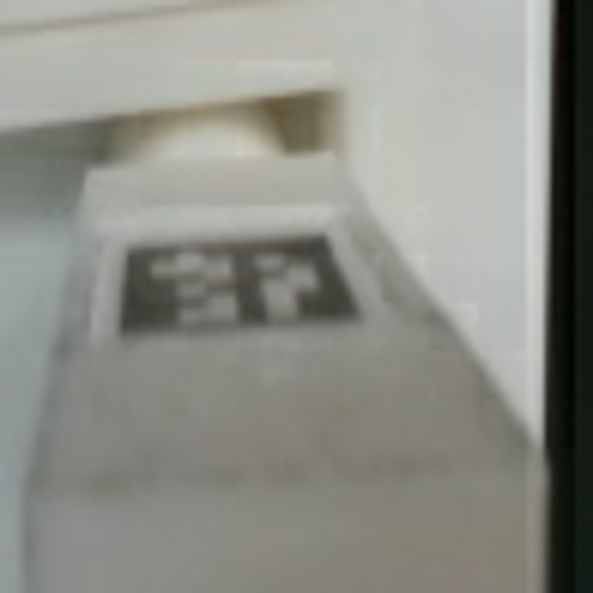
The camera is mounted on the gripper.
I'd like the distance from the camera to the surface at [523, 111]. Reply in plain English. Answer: The surface at [523, 111] sits about 129 mm away.
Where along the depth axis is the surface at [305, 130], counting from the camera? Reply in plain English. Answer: Roughly 128 mm.
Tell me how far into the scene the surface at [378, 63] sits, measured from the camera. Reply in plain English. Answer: Maybe 124 mm.
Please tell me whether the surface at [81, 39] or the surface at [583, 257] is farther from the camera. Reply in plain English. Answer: The surface at [583, 257], I'd say.
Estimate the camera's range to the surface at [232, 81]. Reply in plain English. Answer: I'd say 122 mm.
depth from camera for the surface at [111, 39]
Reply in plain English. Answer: Approximately 119 mm.
